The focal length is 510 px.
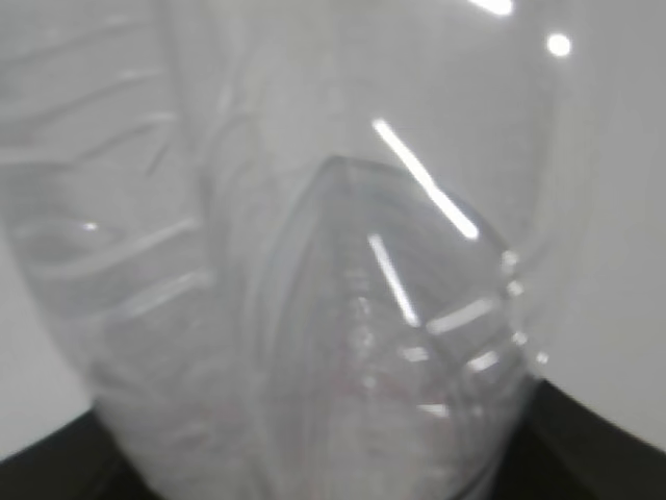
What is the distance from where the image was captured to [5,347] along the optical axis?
28.3cm

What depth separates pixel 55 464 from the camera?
67 millimetres

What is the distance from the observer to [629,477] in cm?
6.2

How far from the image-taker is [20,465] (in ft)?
0.216

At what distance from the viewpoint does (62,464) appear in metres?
0.066

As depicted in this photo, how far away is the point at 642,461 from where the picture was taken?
0.065 m

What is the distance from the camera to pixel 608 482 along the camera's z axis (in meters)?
0.060

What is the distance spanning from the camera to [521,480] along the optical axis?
0.074m

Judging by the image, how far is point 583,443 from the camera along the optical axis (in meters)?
0.070
